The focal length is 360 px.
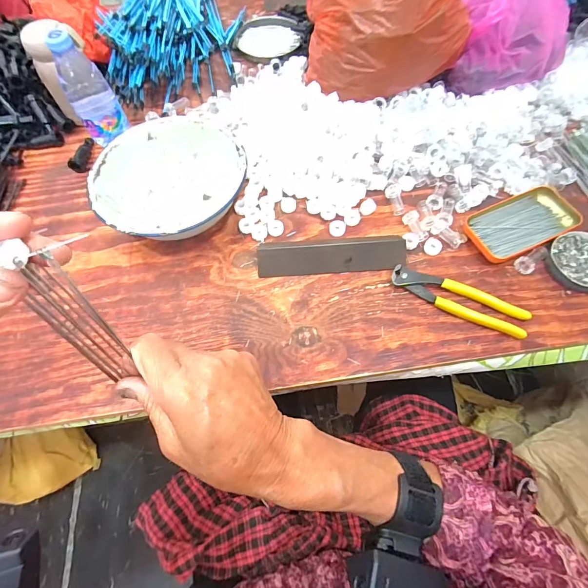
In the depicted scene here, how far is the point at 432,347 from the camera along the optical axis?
433 mm

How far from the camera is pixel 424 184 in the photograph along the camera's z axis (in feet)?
1.778

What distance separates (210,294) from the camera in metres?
0.477

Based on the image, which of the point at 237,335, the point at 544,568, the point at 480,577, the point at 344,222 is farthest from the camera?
the point at 344,222

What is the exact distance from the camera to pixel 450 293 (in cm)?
46.1

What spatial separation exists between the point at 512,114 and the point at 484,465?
0.522 meters

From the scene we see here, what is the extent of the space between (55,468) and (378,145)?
3.793ft

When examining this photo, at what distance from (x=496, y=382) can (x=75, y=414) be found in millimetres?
1156

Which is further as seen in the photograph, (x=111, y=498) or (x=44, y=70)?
(x=111, y=498)

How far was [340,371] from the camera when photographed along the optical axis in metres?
0.421

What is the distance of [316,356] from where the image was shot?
433 mm

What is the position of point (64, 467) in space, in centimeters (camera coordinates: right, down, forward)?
(-64.1, 48.5, 100.7)

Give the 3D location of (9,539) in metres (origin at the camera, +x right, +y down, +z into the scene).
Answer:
(-0.178, 0.154, 0.226)

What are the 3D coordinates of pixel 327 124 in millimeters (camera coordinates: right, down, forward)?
(51, -260, 552)

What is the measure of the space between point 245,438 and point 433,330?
0.298 metres

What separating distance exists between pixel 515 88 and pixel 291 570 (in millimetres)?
747

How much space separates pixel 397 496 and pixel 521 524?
0.313ft

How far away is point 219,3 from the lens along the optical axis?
78.4cm

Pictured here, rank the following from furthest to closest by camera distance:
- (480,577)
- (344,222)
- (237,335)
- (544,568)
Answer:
1. (344,222)
2. (237,335)
3. (480,577)
4. (544,568)

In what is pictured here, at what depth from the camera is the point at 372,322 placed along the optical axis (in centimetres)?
44.9

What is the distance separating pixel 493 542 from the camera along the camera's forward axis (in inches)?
10.20

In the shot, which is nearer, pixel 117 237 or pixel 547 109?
pixel 117 237

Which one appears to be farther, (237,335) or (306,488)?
(237,335)
